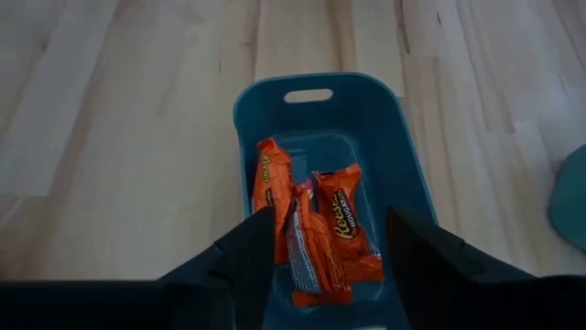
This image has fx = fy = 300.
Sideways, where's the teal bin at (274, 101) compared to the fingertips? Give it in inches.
1 inch left, approximately.

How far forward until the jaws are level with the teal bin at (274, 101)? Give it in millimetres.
Something like 112 millimetres.

